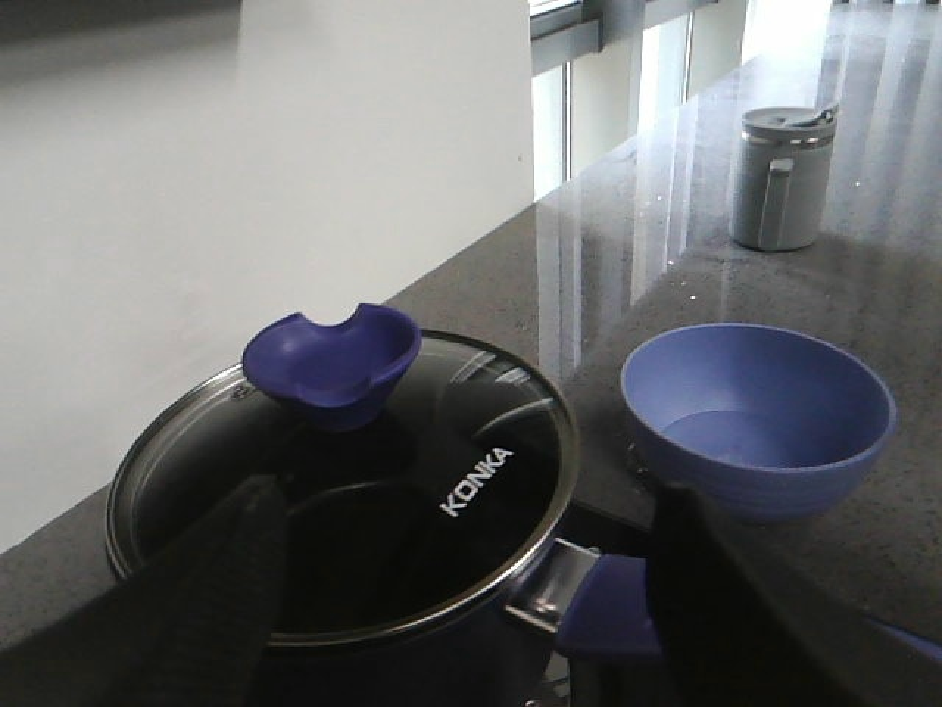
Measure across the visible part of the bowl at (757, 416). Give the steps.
True size ≈ 14.3 cm
Edge pixels: (630, 355), (868, 472)
Size in the image = √((868 - 630)² + (472 - 355)²) = 265 px
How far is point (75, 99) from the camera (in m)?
0.406
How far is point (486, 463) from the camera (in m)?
0.243
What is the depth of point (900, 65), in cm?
134.7
